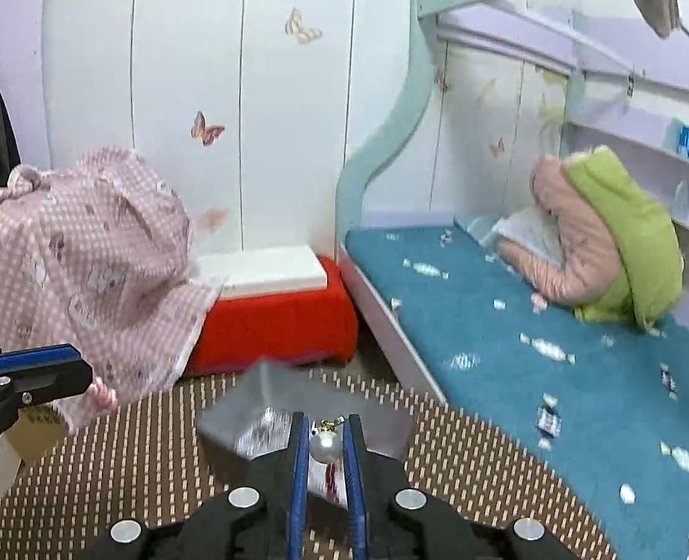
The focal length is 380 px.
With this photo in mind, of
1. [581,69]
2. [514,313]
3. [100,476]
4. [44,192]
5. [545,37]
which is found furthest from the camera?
[581,69]

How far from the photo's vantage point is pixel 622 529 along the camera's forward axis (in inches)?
17.43

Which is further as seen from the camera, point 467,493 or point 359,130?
point 359,130

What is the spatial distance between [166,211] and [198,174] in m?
0.32

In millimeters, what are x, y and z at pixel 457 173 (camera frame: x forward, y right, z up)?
(1602, 498, 478)

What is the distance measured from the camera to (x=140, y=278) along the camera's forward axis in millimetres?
951

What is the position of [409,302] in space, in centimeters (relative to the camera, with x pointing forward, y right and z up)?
(111.5, 19.2, -6.4)

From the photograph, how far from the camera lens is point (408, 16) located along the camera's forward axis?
1237mm

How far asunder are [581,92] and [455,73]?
0.73 metres

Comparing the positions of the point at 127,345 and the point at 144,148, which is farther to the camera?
the point at 144,148

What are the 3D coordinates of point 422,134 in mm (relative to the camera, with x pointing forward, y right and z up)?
(1482, 322, 605)

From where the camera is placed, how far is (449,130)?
150.1 centimetres

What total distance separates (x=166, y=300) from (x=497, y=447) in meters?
1.11

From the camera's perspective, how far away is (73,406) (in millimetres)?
660

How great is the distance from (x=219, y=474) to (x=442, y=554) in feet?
0.86

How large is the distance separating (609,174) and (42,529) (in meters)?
1.55

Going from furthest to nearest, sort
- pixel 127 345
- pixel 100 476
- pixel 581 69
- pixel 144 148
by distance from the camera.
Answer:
1. pixel 581 69
2. pixel 144 148
3. pixel 127 345
4. pixel 100 476

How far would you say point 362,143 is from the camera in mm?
1447

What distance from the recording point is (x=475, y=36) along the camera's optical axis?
51.08 inches

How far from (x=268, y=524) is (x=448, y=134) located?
165.5cm

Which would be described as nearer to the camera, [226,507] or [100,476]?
[226,507]

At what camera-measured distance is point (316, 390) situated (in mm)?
306

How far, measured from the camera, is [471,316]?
106.1 centimetres
